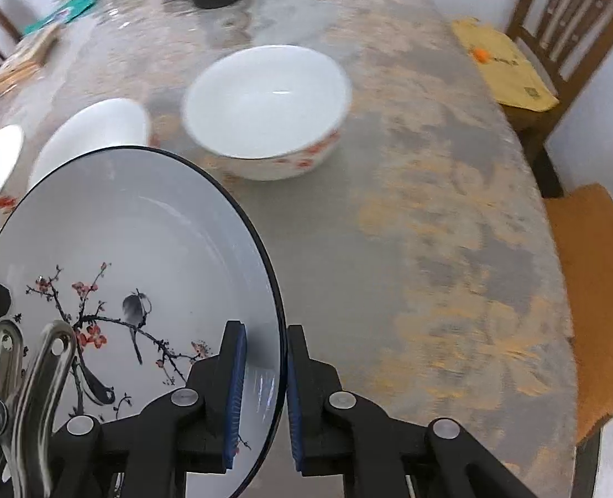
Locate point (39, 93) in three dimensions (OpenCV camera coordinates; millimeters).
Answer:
(-417, -253, 375)

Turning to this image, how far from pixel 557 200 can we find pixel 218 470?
795 millimetres

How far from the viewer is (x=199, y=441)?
6.6cm

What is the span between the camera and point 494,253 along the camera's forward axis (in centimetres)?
24.1

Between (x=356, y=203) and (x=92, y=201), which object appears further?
(x=356, y=203)

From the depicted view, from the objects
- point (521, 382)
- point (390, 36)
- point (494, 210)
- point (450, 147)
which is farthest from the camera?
point (390, 36)

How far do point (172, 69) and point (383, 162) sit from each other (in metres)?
0.28

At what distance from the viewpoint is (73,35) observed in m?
0.44

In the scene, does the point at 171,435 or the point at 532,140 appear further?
the point at 532,140

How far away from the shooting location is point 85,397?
0.429 feet

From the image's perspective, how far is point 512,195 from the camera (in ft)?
0.85

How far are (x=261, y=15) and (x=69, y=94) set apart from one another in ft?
0.96

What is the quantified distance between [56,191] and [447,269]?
10.17 inches

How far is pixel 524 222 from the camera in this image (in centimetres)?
24.9

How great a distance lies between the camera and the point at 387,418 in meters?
0.07

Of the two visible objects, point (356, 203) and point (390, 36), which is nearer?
point (356, 203)

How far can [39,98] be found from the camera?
369mm

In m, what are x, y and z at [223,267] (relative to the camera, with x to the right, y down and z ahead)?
(-0.033, 0.007, 0.133)

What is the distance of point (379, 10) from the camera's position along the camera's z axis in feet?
1.21

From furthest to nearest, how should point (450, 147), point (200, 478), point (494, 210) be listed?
point (450, 147)
point (494, 210)
point (200, 478)

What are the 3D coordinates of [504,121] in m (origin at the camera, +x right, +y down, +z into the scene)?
(0.207, -0.128, 0.289)

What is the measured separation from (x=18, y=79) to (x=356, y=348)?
697 millimetres
